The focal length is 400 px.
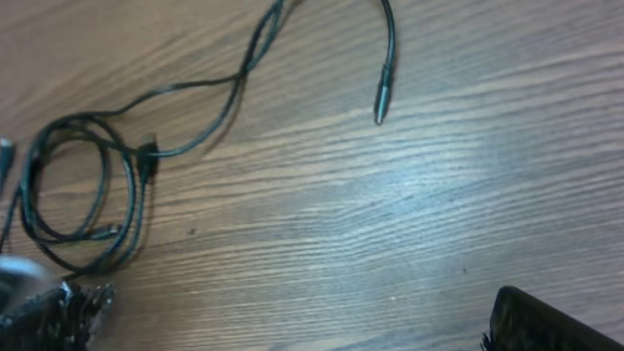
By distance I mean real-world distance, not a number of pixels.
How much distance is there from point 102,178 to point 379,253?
26.0 centimetres

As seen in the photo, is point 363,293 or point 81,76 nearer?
point 363,293

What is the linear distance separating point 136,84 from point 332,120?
20.1 cm

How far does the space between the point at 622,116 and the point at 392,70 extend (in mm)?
154

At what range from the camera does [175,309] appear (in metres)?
0.33

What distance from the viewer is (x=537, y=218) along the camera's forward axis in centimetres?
27.2

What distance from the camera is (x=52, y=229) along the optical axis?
0.38 meters

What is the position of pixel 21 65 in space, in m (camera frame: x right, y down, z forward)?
(-0.324, -0.122, 0.428)

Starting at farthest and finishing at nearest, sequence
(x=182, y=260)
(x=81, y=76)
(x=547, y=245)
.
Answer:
1. (x=81, y=76)
2. (x=182, y=260)
3. (x=547, y=245)

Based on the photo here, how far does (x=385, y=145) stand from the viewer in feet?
1.00

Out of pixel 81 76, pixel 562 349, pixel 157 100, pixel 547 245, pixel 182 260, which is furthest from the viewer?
pixel 81 76

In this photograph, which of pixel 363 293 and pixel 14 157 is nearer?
pixel 363 293

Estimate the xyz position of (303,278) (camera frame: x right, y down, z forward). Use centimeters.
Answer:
(-0.7, 7.7, 30.8)

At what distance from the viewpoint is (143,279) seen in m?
0.34

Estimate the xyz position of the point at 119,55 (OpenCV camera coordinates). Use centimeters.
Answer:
(-19.3, -12.0, 39.1)

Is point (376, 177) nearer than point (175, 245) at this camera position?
Yes

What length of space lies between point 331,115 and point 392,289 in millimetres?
138

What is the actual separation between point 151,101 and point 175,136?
0.05 m

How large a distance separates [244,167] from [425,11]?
0.19 m

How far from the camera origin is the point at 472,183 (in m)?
0.28

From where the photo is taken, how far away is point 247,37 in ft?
1.16

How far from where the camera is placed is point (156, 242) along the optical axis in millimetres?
347

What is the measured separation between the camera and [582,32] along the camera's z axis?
28.0cm
